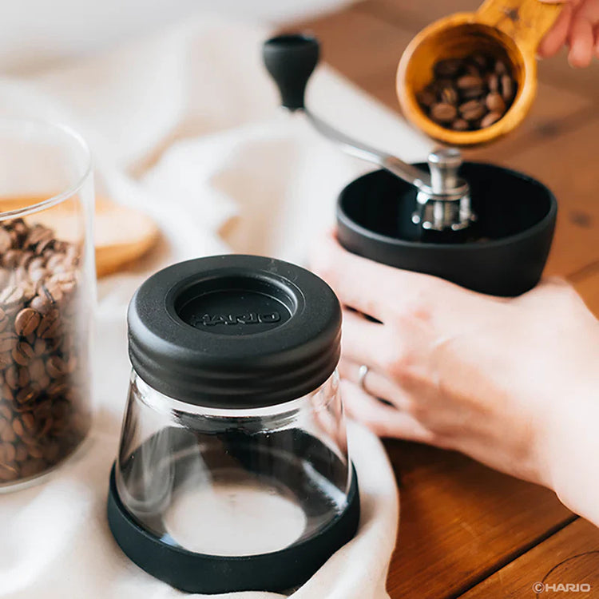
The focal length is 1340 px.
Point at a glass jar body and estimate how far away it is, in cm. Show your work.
Location: (234, 470)
Opposite edges: (116, 469), (351, 472)
Size in pixels = √((351 − 116)² + (472 − 469)²) = 235 px
Physical size ≈ 8.6 cm
Depth = focal length × physical size ÷ size in pixels = 1340 × 8.6 ÷ 235 = 49.0 cm
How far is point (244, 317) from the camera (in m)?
0.473
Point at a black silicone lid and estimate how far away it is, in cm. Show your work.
Location: (235, 331)
Opposite edges: (129, 331), (340, 333)
Size in pixels = √((340 − 129)² + (333 − 331)²) = 211 px
Physical size ≈ 7.2 cm
Depth = focal length × physical size ÷ size in pixels = 1340 × 7.2 ÷ 211 = 45.7 cm
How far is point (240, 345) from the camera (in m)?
0.448
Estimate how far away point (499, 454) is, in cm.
52.5
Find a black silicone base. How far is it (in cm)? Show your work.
Location: (230, 569)
Opposite edges: (122, 549), (343, 545)
Size in pixels = √((343 − 122)² + (549 − 545)²) = 221 px
Physical size ≈ 7.9 cm
Depth = focal length × physical size ÷ size in pixels = 1340 × 7.9 ÷ 221 = 47.9 cm
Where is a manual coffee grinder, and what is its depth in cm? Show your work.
Location: (430, 196)
Opposite edges: (263, 50), (538, 275)
Size in pixels = √((538 − 263)² + (275 − 50)²) = 355 px
Physical size ≈ 15.3 cm
Depth = focal length × physical size ÷ size in pixels = 1340 × 15.3 ÷ 355 = 57.8 cm
